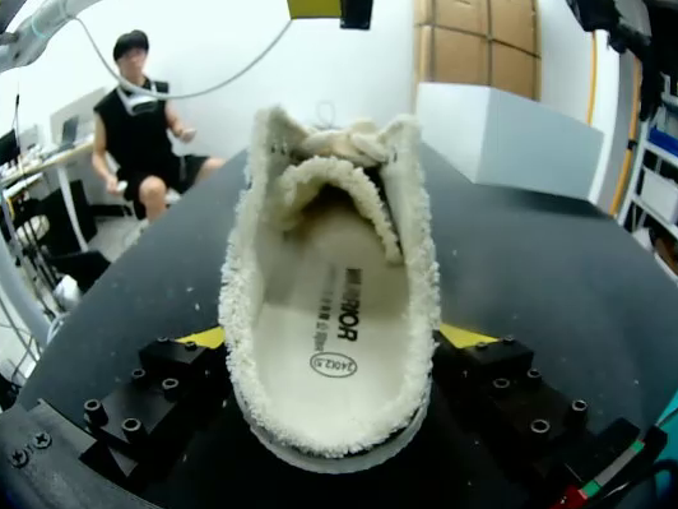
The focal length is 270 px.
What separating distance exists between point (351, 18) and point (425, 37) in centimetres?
135.6

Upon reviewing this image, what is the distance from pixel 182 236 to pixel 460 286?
0.226m

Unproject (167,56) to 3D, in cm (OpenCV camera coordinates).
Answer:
(-111.4, -123.2, 111.4)

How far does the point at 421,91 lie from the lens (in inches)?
21.80

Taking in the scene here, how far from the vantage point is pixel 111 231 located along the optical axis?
1.556 m

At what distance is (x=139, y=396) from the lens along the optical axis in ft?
0.177

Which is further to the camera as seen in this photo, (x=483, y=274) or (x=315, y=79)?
(x=315, y=79)

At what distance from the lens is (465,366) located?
0.075m

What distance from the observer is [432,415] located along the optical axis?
9.7cm

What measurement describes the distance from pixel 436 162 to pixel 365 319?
1.301ft

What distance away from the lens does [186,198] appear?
280 mm

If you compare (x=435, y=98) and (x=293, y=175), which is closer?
(x=293, y=175)

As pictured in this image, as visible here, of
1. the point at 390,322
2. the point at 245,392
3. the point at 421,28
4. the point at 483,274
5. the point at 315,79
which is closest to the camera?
the point at 245,392

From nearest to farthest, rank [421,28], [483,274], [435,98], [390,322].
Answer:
1. [390,322]
2. [483,274]
3. [435,98]
4. [421,28]

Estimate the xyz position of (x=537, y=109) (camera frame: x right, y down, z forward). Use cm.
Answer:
(28.8, -20.1, 26.8)

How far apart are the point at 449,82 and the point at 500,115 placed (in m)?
1.147

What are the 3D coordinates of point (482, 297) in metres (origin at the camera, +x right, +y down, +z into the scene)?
(0.094, 0.030, 0.160)

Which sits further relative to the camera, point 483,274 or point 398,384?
point 483,274

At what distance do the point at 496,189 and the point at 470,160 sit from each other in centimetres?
5.9

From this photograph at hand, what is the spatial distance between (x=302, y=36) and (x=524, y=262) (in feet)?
5.081

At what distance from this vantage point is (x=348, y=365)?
0.293 feet

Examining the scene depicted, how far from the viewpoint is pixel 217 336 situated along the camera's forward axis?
0.314 feet

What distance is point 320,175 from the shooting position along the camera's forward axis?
0.115 metres
